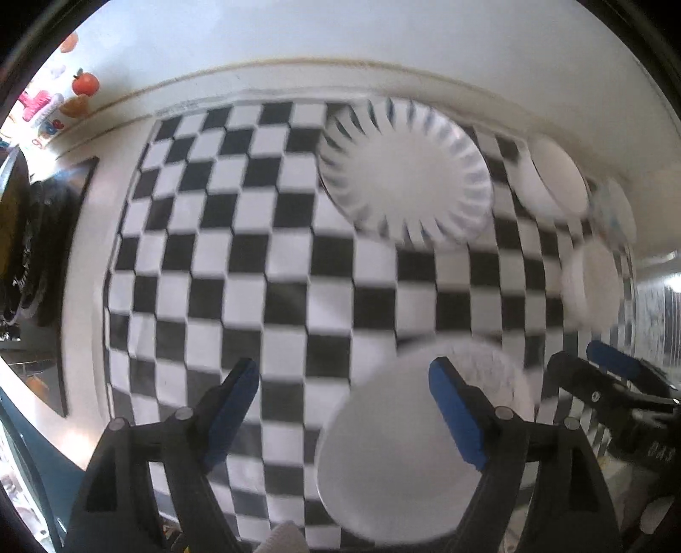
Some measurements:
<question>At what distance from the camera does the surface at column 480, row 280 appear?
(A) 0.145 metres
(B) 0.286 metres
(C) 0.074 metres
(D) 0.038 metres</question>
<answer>B</answer>
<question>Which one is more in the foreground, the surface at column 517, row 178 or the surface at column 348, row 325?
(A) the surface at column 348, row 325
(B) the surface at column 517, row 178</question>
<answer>A</answer>
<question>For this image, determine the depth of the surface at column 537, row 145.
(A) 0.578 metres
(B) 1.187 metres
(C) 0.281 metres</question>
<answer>C</answer>
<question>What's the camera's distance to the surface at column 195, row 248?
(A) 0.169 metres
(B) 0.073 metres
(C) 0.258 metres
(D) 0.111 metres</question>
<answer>C</answer>
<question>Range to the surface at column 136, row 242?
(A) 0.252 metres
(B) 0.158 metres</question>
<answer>A</answer>
